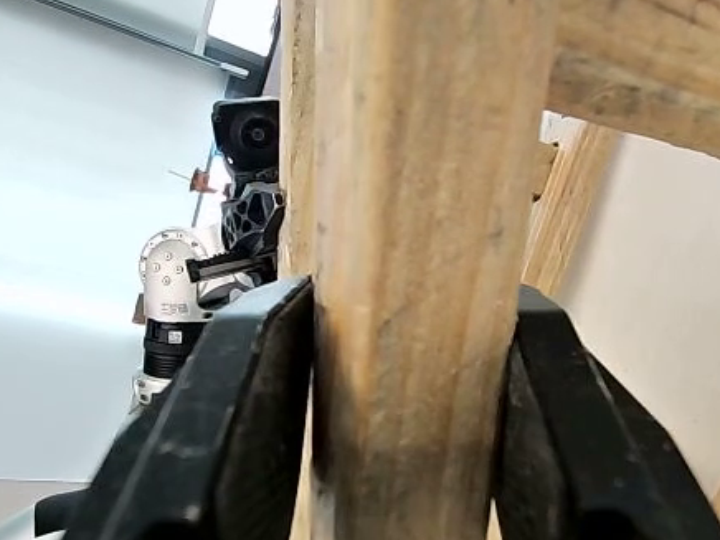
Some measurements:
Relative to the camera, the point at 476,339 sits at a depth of 67mm.
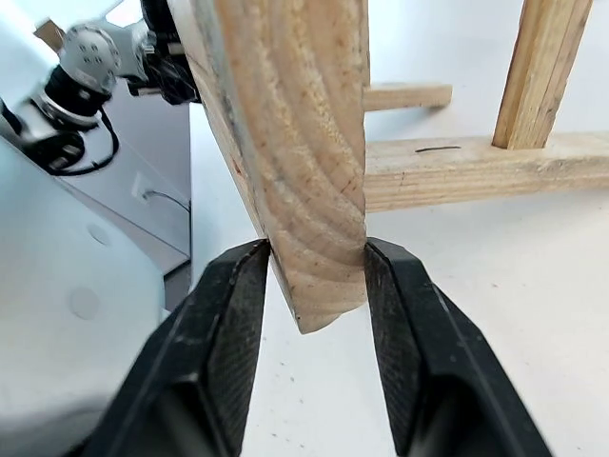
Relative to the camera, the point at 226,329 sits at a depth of 61mm.
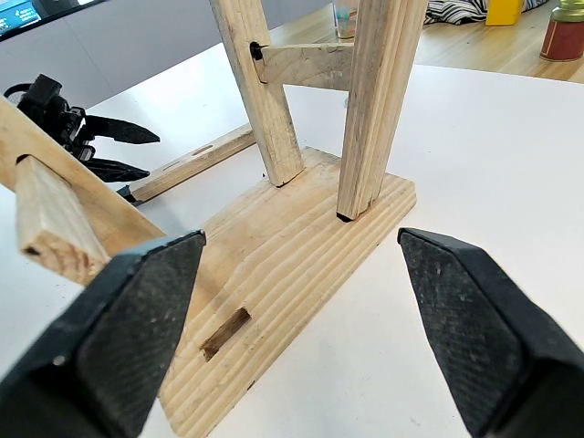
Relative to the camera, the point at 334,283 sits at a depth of 204mm.
